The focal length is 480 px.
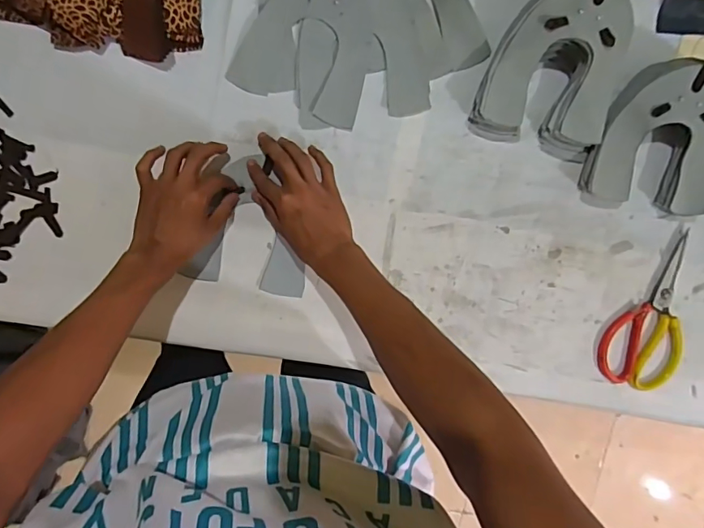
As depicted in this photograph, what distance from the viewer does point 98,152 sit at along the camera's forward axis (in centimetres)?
52.5

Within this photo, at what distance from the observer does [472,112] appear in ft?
1.922

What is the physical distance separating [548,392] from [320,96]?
486 mm

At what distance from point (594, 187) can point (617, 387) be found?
0.891 feet

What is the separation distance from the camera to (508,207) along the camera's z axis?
0.627m

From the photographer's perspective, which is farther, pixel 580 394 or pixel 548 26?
pixel 580 394

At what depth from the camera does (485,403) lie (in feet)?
1.124

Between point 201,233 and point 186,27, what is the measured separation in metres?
0.234

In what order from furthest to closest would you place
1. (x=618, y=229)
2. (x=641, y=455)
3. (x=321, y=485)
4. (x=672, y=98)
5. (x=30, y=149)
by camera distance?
(x=641, y=455)
(x=618, y=229)
(x=672, y=98)
(x=30, y=149)
(x=321, y=485)

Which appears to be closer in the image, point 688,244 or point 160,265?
point 160,265

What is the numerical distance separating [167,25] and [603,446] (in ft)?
5.586

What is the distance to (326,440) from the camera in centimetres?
39.4

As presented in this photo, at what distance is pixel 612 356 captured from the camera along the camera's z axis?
67.5 cm

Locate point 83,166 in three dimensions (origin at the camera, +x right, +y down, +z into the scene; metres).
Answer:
(-0.314, -0.114, 0.529)

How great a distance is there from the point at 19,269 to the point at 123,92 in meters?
0.245

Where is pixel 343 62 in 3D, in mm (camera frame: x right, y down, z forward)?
(-12, -236, 555)

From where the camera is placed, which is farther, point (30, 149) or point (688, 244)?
point (688, 244)

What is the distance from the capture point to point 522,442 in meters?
0.325

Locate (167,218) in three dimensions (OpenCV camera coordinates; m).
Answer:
(-0.190, -0.047, 0.475)

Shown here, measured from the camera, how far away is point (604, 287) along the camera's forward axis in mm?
658

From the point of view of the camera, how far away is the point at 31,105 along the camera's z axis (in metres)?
0.513

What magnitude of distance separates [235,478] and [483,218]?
16.99 inches

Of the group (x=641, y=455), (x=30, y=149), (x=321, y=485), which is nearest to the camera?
(x=321, y=485)
